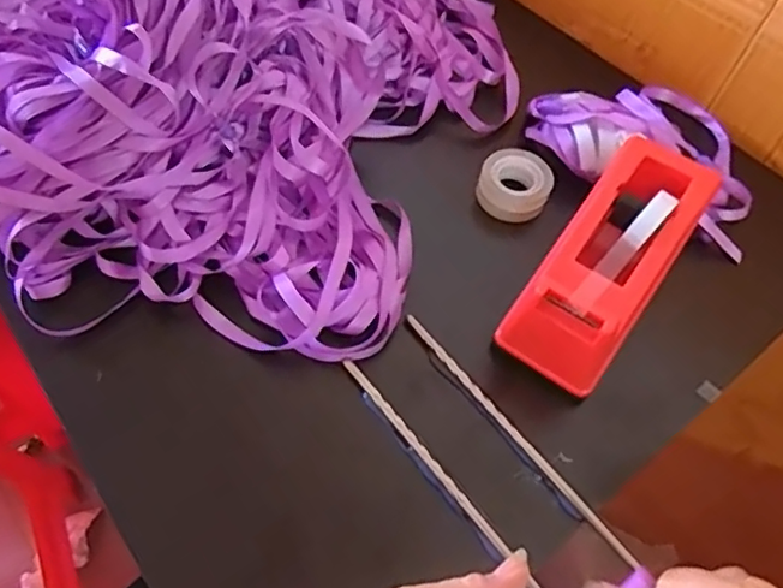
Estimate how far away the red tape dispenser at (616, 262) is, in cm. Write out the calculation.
Edges: (679, 154), (538, 373)
Physical span ≈ 15.5 cm
Apparent span = √((679 − 538)² + (373 − 154)²) = 260 px
Focal length ≈ 680 px
Depth = focal length × physical span / apparent span = 680 × 15.5 / 260 = 40.5 cm
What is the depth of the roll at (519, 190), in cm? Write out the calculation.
Edges: (475, 186), (553, 185)
Physical span ≈ 5.5 cm
Apparent span = √((553 − 475)² + (186 − 185)²) = 78 px
Depth = focal length × physical span / apparent span = 680 × 5.5 / 78 = 47.9 cm
